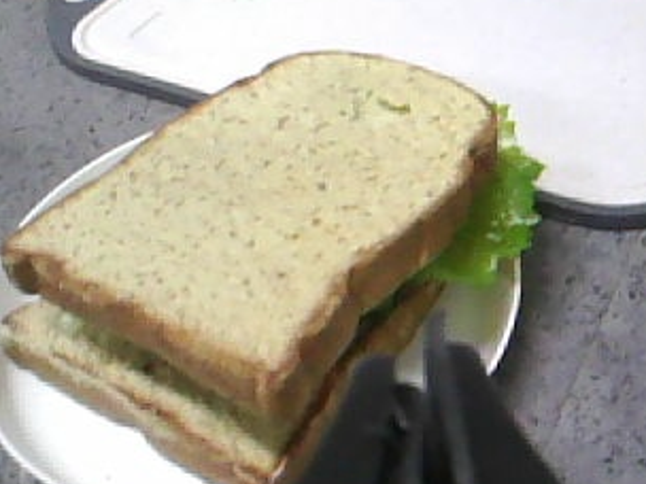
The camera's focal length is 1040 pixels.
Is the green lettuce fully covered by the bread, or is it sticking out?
The lettuce is sticking out from the side of the bread.

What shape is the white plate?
The white plate is round.

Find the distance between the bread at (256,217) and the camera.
320 mm.

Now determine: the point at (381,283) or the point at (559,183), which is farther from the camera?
The point at (559,183).

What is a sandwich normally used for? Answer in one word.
Eating

